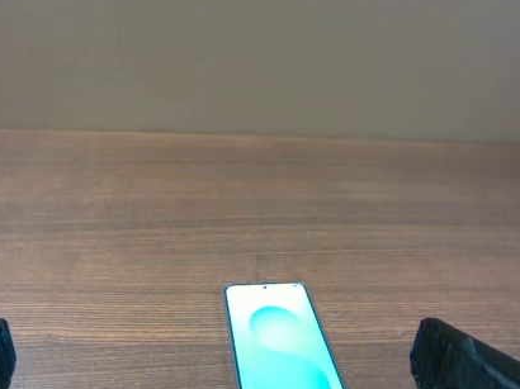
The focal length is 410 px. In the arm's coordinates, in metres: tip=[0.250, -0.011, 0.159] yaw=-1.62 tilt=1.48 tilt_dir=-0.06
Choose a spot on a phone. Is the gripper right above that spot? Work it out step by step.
Phone: pixel (289, 383)
Where the gripper would land: below the picture
Error right in the picture ≈ 0.060 m
Error up in the picture ≈ 0.102 m
Picture right, in the arm's axes = (cos(yaw), sin(yaw)) = (cos(-1.62), sin(-1.62)) = (-0.049, -0.999)
Picture up, in the arm's axes = (-sin(yaw), cos(yaw)) = (0.999, -0.049)
Move = error right × picture right + error up × picture up = 0.060 × (-0.049, -0.999) + 0.102 × (0.999, -0.049) = (0.099, -0.065) m
Target = tip + move = (0.250, -0.011) + (0.099, -0.065) = (0.349, -0.076) m
Length of the move = √(0.099² + (-0.065)²) = 0.118 m
Lined up (within 0.02 m)? 0.118 ≥ 0.02, so no
